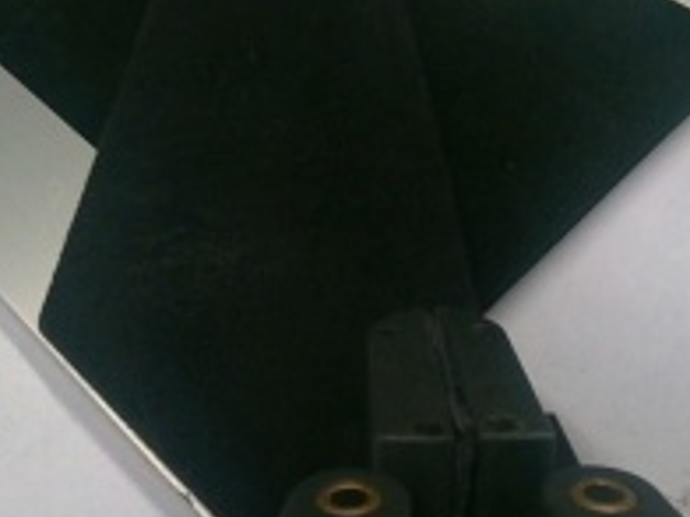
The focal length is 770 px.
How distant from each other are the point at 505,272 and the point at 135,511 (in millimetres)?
68

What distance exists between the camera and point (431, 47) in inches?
5.89

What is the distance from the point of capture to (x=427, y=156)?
128 mm

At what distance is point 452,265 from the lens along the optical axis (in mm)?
112

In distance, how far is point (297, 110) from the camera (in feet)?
0.45

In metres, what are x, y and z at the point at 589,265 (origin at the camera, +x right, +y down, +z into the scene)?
(0.041, 0.001, 0.126)

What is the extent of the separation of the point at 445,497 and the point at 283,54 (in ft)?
0.34

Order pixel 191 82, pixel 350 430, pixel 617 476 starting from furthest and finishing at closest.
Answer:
pixel 191 82 > pixel 350 430 > pixel 617 476

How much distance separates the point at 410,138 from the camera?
0.427ft

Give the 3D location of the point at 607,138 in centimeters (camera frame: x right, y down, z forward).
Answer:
(4.8, -2.2, 14.0)

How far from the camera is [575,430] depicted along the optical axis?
0.11 m

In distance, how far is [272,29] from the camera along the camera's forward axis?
0.514 ft

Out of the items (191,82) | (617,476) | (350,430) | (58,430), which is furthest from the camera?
(191,82)

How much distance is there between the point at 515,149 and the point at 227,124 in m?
0.05

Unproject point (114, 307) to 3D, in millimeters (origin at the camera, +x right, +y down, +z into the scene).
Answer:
(-35, 8, 116)

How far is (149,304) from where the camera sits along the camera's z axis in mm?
106

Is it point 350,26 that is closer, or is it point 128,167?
point 128,167

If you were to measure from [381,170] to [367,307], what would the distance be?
30mm

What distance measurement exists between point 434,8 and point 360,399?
0.315 feet

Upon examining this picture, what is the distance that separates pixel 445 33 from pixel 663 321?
70mm

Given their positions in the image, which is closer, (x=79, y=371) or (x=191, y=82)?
(x=79, y=371)

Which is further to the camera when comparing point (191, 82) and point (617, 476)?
point (191, 82)

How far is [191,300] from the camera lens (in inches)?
4.15
